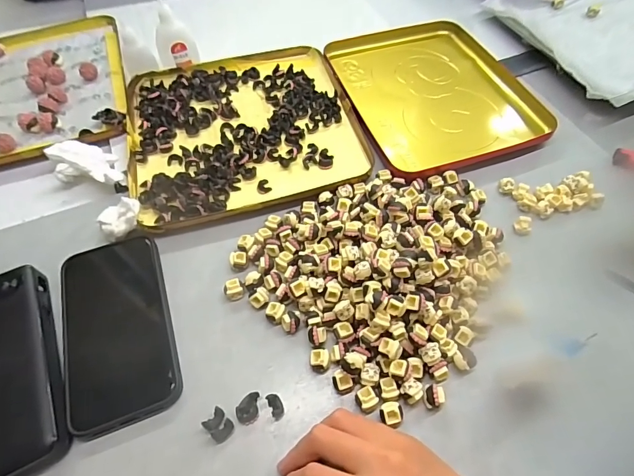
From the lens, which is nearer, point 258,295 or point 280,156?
point 258,295

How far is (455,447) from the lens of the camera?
0.28 meters

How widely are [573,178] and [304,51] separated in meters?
0.36

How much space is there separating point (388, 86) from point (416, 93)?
3.7cm

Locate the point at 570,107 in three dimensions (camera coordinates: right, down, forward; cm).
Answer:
(30.5, -15.7, 45.7)

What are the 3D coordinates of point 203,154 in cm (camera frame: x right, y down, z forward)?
(-12.1, -8.9, 43.1)

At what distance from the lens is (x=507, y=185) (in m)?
0.39

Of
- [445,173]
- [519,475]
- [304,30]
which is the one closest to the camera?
[519,475]

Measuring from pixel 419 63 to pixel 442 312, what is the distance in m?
0.36

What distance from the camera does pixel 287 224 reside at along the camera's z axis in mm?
372

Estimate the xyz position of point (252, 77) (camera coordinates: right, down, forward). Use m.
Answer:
(-0.080, -0.204, 0.503)

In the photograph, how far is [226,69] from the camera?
19.92 inches

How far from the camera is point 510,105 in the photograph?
17.79 inches

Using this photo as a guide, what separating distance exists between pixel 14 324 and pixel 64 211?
0.13m

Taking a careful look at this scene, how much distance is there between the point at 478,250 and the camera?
1.140 feet

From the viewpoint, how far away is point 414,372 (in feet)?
0.97

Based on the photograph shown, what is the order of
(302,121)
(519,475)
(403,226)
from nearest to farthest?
(519,475) < (403,226) < (302,121)

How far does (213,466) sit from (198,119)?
34.8 cm

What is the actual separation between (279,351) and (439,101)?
34.9cm

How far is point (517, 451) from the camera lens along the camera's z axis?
28.3cm

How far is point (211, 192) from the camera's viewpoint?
396mm

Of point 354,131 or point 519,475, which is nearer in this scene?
point 519,475

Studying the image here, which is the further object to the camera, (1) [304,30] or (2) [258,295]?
(1) [304,30]
